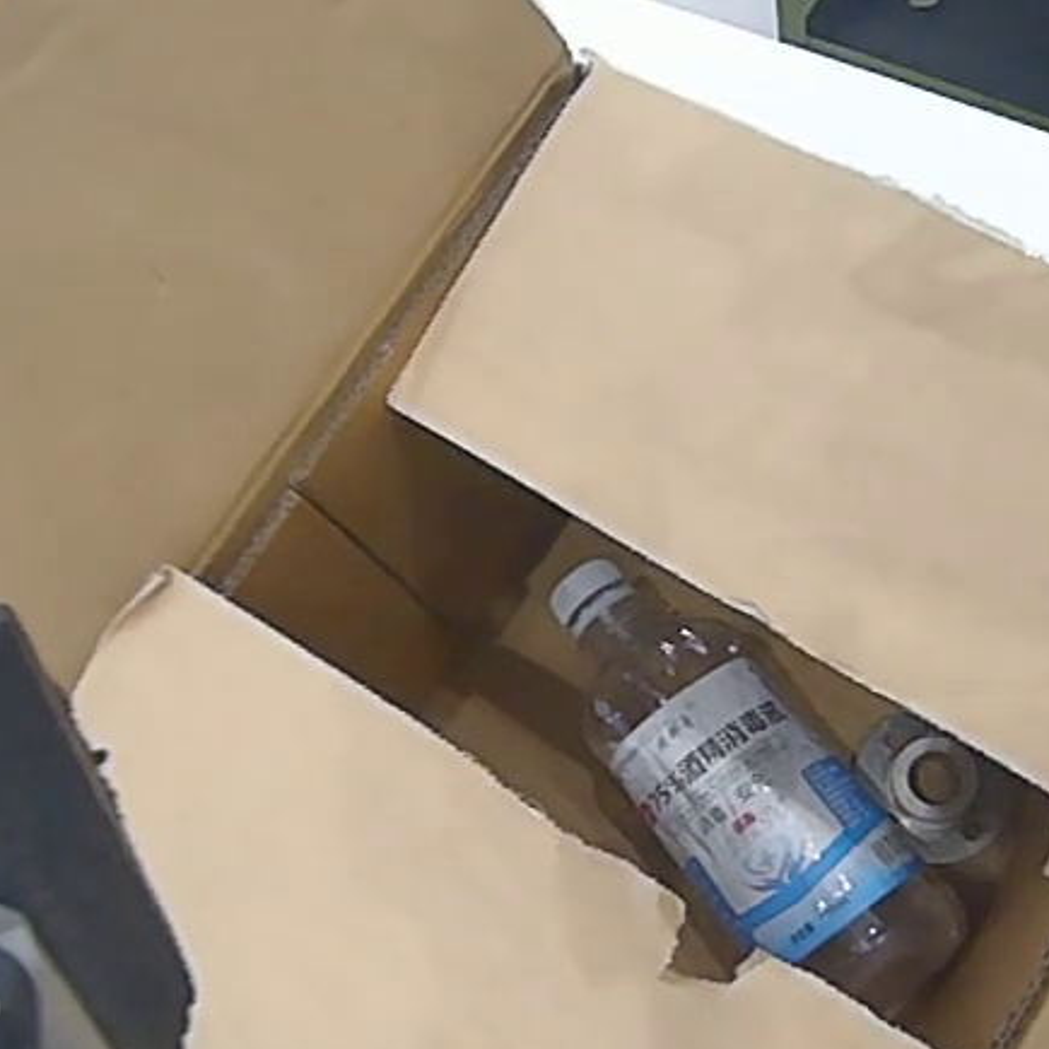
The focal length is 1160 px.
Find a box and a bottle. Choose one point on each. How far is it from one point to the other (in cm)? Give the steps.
Box: at (252, 302), depth ≈ 31.1 cm
Bottle: at (787, 850), depth ≈ 35.7 cm
Difference across the image ≈ 21.7 cm
Depth difference = 35.7 − 31.1 = 4.6 cm
Straight-line distance = √(difference across the image² + depth difference²) = √(21.7² + 4.6²) = 22.2 cm
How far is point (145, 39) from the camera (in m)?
0.29
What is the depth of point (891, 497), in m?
0.30
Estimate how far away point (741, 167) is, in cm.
32.4
